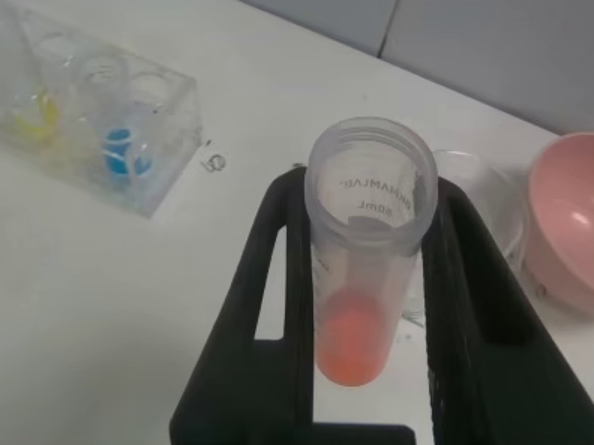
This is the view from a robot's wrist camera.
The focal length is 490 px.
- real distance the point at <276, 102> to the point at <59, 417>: 294 mm
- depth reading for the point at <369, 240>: 106 mm
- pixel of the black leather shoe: not in frame
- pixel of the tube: <363, 280>
